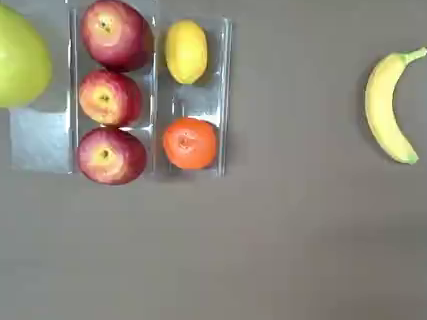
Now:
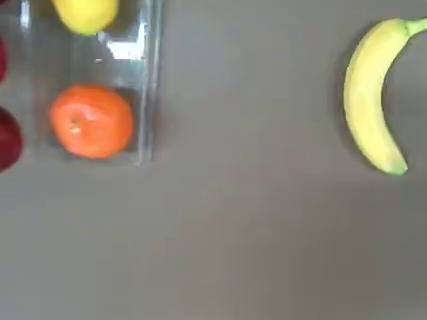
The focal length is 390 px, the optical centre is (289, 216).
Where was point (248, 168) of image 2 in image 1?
[299, 172]
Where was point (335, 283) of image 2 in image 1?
[375, 259]
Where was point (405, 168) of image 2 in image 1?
[416, 158]
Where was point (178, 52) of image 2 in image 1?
[243, 93]
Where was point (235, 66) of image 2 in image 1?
[284, 99]
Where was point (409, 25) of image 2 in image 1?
[405, 56]
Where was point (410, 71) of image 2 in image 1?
[410, 88]
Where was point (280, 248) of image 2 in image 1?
[328, 234]
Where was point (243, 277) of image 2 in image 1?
[301, 262]
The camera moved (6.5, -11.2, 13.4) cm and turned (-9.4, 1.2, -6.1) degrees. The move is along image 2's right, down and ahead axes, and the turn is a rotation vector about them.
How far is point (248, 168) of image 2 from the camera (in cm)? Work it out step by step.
In image 1: (299, 172)
Lens distortion: small
With the camera's turn undone = (299, 172) rotated by (9.4, -1.2, 6.1) degrees = (299, 106)
Parallax in y = 106 - 168 = -62 px
Pixels from centre = 106 - 216 = -110 px
Depth = (focal length * move down - pixels from centre * move ahead) / parallax = (390 * (-11.2) - (-110) * 13.4) / (-62) = (-4368 - (-1474)) / (-62) = -2894 / (-62) = 46.7 cm
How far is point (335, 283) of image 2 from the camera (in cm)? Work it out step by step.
In image 1: (375, 259)
Lens distortion: small
With the camera's turn undone = (375, 259) rotated by (9.4, -1.2, 6.1) degrees = (364, 203)
Parallax in y = 203 - 283 = -80 px
Pixels from centre = 203 - 216 = -13 px
Depth = (focal length * move down - pixels from centre * move ahead) / parallax = (390 * (-11.2) - (-13) * 13.4) / (-80) = (-4368 - (-174.2)) / (-80) = -4193.8 / (-80) = 52.4 cm
